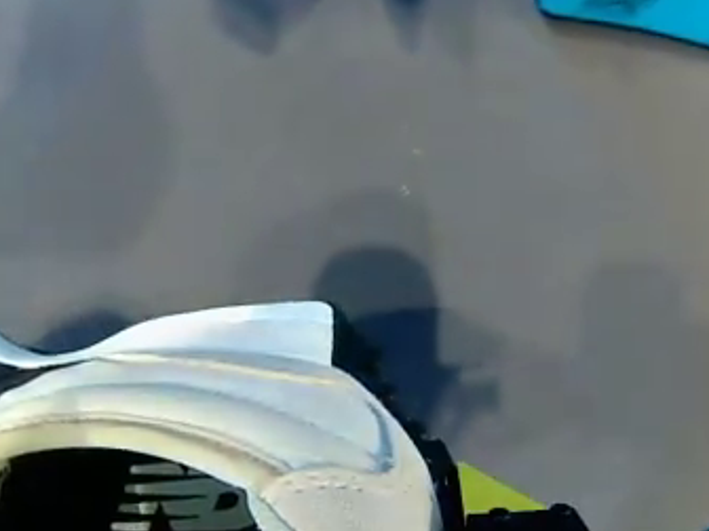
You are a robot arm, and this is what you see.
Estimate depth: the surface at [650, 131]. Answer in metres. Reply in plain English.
The surface at [650, 131] has a depth from the camera of 0.234 m.

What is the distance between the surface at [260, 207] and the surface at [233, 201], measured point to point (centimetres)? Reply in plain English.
The distance of the surface at [260, 207] from the surface at [233, 201] is about 1.7 cm.

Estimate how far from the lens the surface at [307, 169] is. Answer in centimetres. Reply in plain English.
The surface at [307, 169] is at a depth of 24.4 cm.

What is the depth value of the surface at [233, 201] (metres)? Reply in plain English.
From the lens, the surface at [233, 201] is about 0.246 m away.

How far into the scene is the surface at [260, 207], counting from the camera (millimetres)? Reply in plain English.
The z-distance from the camera to the surface at [260, 207] is 245 mm.

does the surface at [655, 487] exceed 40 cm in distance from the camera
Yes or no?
no

